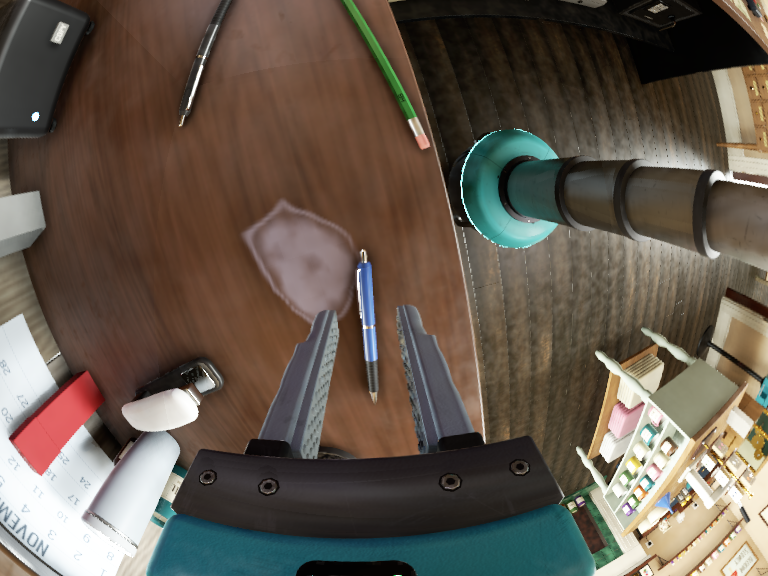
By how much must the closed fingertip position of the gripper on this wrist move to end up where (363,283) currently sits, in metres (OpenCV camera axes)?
(-0.005, -0.022, 0.044)

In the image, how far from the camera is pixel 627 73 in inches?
34.95

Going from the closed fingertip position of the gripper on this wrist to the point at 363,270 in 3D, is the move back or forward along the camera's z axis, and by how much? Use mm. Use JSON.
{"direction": "forward", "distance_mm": 40}

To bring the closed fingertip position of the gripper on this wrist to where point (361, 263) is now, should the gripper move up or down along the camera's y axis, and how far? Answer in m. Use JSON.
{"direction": "up", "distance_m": 0.036}

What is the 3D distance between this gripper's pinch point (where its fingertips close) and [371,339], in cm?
6.3

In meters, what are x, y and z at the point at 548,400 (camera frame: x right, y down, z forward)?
(1.008, 0.689, 1.510)

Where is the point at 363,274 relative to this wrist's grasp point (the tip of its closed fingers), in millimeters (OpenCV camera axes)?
(-5, -29, 41)

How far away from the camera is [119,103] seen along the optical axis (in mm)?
151

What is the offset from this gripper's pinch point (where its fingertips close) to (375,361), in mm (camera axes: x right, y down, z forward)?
(3, 41, 67)

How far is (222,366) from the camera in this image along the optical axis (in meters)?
0.240

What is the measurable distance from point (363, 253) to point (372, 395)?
126mm

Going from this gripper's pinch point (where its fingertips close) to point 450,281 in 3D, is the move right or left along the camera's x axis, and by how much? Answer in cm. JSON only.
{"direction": "right", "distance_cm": 6.1}

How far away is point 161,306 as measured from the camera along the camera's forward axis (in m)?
0.217

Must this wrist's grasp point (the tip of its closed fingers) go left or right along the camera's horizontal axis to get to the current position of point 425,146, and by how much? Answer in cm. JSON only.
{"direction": "right", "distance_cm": 3.8}

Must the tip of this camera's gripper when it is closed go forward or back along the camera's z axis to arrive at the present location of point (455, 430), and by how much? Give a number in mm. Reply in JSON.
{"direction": "back", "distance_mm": 93}

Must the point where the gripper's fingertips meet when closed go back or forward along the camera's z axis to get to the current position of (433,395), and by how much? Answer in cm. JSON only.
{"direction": "back", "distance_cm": 7.8}

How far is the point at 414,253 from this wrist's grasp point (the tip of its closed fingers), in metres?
0.073

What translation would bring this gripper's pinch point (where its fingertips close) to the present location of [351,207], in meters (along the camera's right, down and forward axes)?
(-0.013, -0.076, 0.035)
